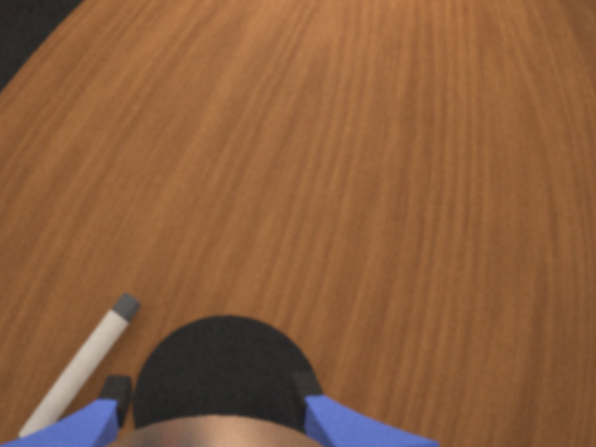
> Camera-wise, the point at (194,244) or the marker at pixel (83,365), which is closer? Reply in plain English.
Of the point at (194,244) and the marker at pixel (83,365), the one in front from the camera's view is the marker at pixel (83,365).
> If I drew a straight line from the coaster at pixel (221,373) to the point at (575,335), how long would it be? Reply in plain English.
The distance separating the coaster at pixel (221,373) and the point at (575,335) is roughly 266 mm.
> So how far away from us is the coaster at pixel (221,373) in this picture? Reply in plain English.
From the look of it, the coaster at pixel (221,373) is 217 mm from the camera.
